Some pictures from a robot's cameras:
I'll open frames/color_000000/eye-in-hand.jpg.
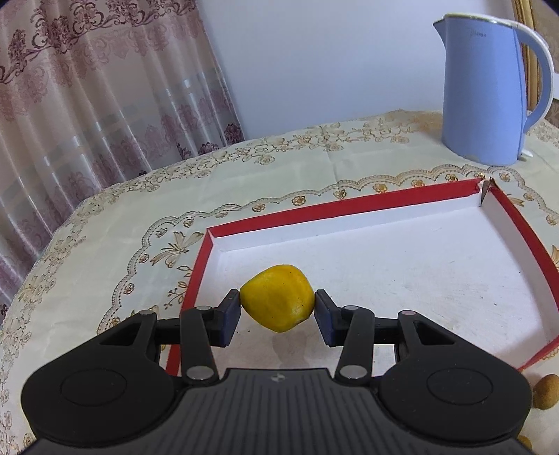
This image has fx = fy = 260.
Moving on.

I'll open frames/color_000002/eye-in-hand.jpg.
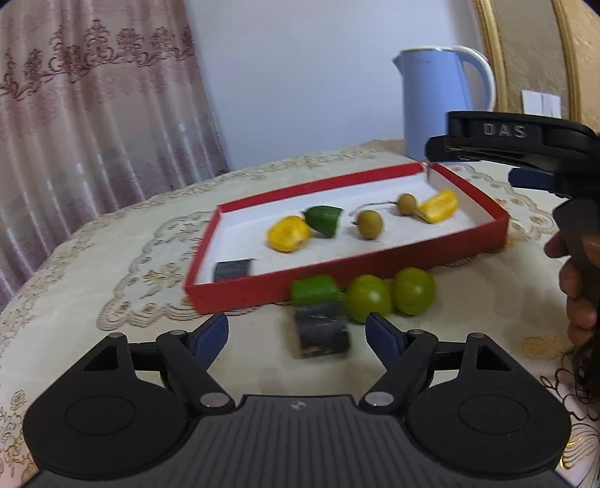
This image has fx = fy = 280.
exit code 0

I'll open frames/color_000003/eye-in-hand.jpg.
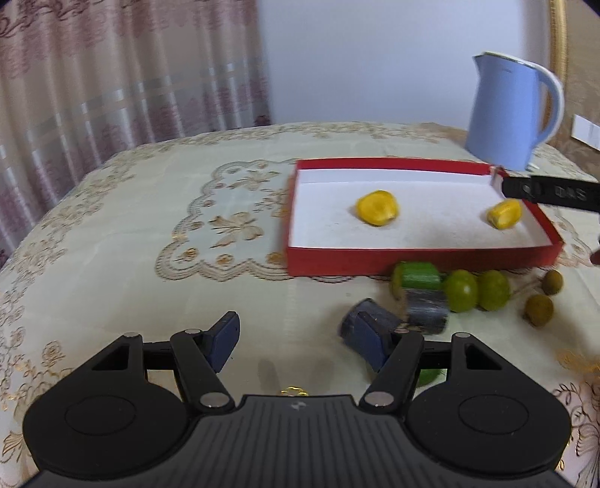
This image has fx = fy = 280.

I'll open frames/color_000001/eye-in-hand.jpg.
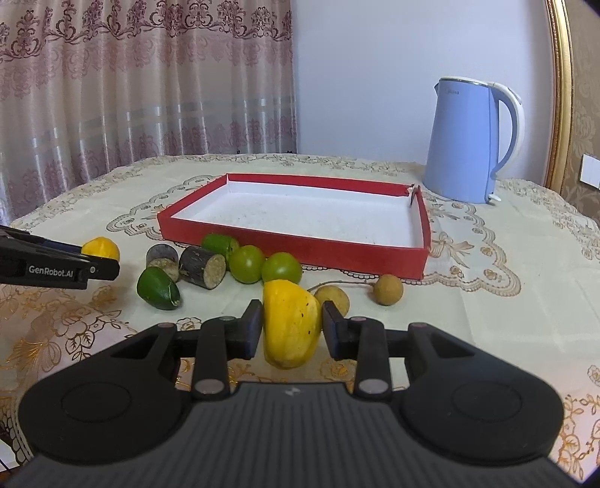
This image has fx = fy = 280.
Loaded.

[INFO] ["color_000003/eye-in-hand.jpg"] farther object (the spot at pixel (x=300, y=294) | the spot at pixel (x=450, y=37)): The spot at pixel (x=450, y=37)
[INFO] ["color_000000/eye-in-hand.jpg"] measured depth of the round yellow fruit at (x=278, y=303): 136 mm
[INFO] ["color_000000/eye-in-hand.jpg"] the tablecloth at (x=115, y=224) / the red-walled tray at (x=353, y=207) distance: 418 mm
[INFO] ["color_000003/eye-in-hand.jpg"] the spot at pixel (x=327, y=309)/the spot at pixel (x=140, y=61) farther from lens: The spot at pixel (x=140, y=61)
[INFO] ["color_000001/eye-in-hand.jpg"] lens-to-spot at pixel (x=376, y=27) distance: 970 mm
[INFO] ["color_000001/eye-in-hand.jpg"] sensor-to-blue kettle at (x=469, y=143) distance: 406 mm
